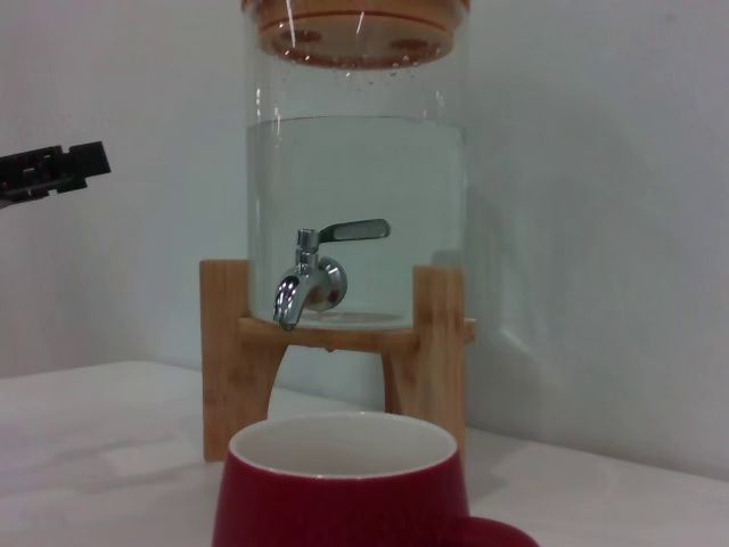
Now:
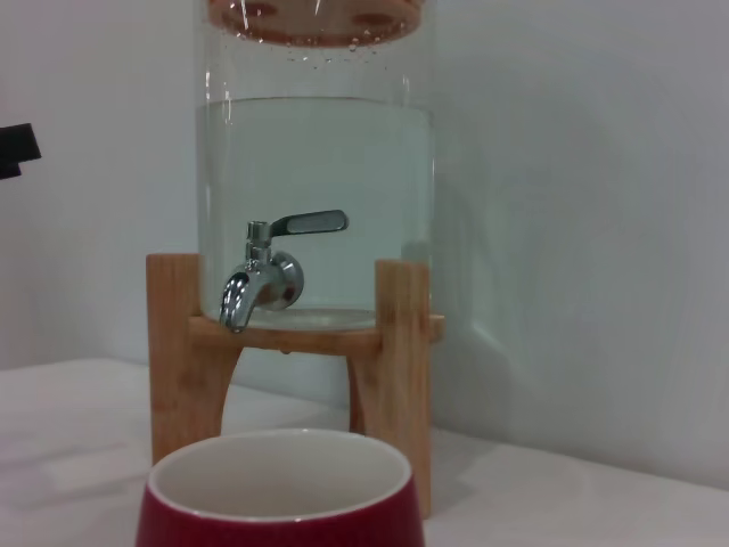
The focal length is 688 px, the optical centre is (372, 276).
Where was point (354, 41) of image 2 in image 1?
[395, 66]
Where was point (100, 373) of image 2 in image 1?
[146, 374]
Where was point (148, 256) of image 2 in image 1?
[202, 262]
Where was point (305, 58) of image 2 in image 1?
[350, 81]
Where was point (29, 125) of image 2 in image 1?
[100, 143]
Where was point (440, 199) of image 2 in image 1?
[470, 210]
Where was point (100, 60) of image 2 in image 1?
[148, 80]
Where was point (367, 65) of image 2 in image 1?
[405, 86]
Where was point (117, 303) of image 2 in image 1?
[161, 309]
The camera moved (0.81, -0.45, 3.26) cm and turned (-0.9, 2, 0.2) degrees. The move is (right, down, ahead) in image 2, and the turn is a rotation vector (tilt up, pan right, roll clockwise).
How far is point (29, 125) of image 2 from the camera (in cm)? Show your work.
Match in image 1: (100, 143)
Lens distortion: small
Without the rotation = (100, 143) rotated by (0.9, -2, -0.2) degrees = (70, 131)
Shift in x = 70 − 29 = 41 px
Pixels from centre = 70 − 372 = -302 px
Depth = (focal length × move right − pixels from centre × move ahead) ÷ shift = (688 × 0.81 − (-302) × 3.26) ÷ 41 = (557.28 − (-984.52)) ÷ 41 = 1541.8 ÷ 41 = 37.6 cm
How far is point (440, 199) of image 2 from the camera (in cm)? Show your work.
Match in image 1: (470, 210)
Lens distortion: small
Without the rotation = (470, 210) rotated by (0.9, -2, -0.2) degrees = (445, 199)
Shift in x = 445 − 440 = 5 px, too small to triangulate
Depth by eye ≈ 54.3 cm
